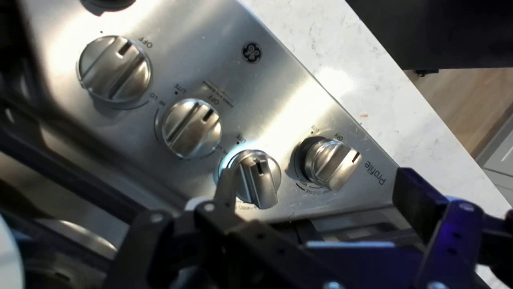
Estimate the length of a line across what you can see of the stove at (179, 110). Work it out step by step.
Actual span ≈ 24.9 cm
Endpoints: (34, 110), (345, 110)
Span in pixels = 345 − 34 = 311 px
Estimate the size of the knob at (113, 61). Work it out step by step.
Actual span ≈ 4.1 cm
Endpoints: (113, 36), (113, 102)
Span in pixels = 102 − 36 = 66 px
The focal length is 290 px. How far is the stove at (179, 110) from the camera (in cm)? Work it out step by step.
Distance from the camera = focal length × actual span / span in pixels = 290 × 24.9 / 311 = 23.2 cm
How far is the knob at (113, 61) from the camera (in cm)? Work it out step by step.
Distance from the camera = focal length × actual span / span in pixels = 290 × 4.1 / 66 = 18.0 cm
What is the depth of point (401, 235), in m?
0.269
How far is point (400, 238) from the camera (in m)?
0.267
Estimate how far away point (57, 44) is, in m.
0.194
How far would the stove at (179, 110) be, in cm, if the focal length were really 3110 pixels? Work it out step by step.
Distance from the camera = focal length × actual span / span in pixels = 3110 × 24.9 / 311 = 249.0 cm
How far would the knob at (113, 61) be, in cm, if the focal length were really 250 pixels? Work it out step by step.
Distance from the camera = focal length × actual span / span in pixels = 250 × 4.1 / 66 = 15.5 cm
